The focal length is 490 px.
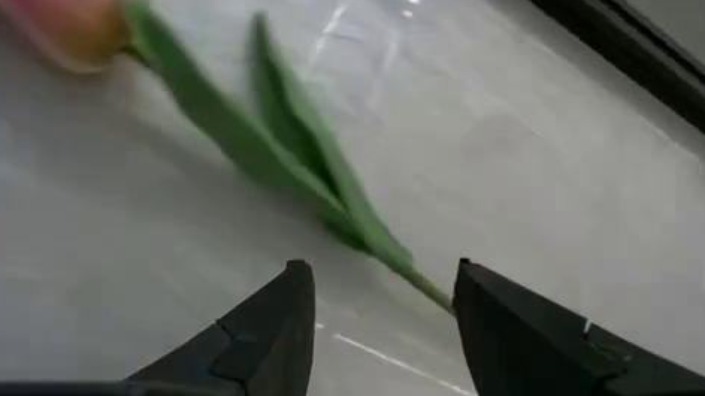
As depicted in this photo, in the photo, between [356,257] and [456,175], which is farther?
[456,175]

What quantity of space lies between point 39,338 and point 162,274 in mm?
35

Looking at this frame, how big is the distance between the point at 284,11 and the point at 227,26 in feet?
0.07

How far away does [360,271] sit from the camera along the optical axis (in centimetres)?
17.1

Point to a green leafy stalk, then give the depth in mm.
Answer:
(184, 88), 135 mm

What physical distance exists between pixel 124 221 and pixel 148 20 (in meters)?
0.06

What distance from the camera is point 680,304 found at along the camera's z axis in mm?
240

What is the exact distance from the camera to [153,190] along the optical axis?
14.5cm

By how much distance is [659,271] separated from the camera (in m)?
0.24

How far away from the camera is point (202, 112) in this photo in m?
0.14

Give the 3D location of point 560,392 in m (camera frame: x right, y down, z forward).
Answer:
(0.028, 0.026, 0.065)

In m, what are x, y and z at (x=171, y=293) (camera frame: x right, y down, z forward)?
(-0.054, 0.029, 0.143)

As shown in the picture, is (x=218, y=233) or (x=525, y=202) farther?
(x=525, y=202)

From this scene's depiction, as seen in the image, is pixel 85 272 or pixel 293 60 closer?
pixel 85 272

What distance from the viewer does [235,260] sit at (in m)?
0.15

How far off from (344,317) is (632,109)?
18.8 cm

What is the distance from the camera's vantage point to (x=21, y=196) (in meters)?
0.13

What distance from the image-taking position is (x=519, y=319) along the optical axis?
0.08 m
